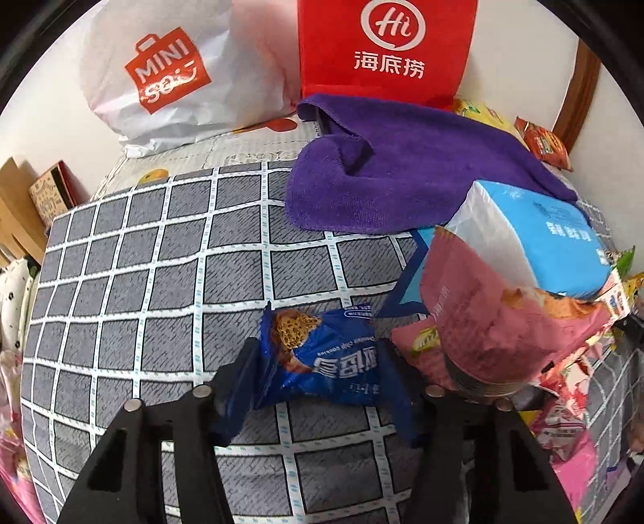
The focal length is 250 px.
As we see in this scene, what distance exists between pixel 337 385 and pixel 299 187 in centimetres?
11.9

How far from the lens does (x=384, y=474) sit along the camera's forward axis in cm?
8.7

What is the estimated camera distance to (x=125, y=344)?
0.116 meters

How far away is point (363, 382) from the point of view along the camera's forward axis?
0.335 feet

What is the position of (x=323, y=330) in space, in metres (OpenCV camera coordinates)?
(0.003, 0.023, 0.109)

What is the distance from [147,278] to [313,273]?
4.47 inches

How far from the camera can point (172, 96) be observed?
0.186m

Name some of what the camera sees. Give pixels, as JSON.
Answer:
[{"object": "red paper bag", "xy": [386, 48]}]

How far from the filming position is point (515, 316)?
67 mm

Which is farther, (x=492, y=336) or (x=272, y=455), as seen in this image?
(x=272, y=455)

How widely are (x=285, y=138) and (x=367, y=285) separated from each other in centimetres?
20.3

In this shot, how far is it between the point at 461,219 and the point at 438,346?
0.101m

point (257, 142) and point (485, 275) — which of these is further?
point (257, 142)

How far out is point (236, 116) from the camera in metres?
0.244

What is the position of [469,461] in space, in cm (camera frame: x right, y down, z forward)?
(8.0, 9.5, 8.5)

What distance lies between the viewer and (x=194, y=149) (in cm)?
23.8

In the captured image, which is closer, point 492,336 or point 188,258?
point 492,336

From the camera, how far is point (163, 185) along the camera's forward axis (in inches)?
6.98
